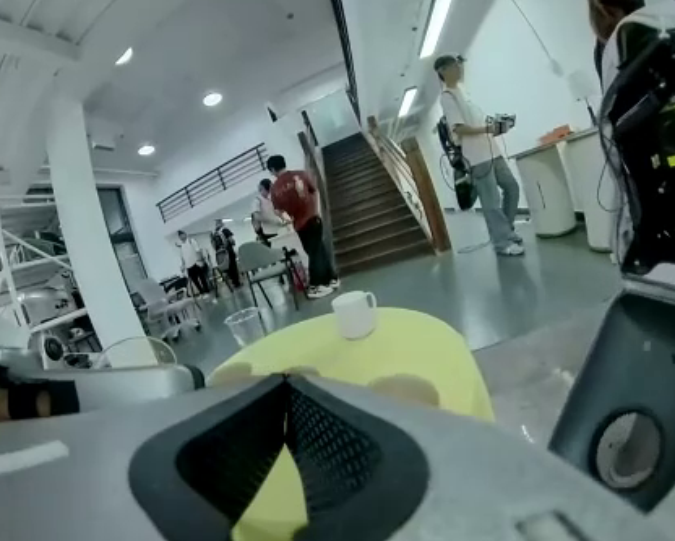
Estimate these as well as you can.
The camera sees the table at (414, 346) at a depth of 1.6ft.
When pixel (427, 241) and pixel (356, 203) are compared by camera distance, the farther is pixel (356, 203).
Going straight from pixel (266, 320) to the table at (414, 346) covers 6.9ft.
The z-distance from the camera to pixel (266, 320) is 7.8ft.
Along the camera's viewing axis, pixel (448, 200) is 14.7ft out.
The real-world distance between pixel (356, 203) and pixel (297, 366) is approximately 11.8ft.
